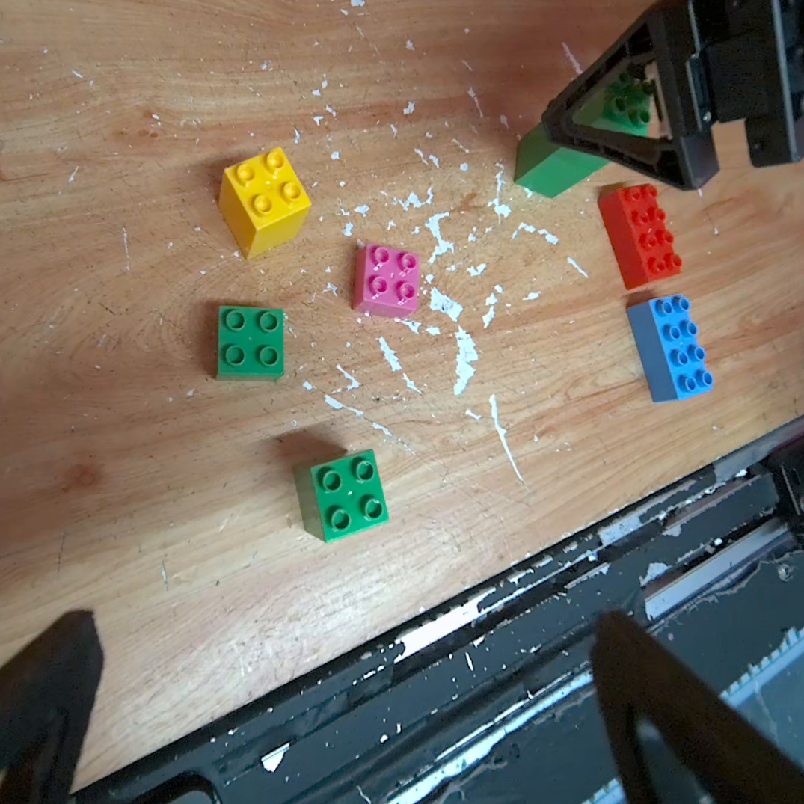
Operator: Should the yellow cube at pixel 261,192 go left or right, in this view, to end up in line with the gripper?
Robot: Right
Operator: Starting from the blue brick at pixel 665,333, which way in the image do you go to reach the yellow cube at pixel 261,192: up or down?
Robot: Up
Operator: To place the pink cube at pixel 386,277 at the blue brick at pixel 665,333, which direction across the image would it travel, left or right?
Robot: Right
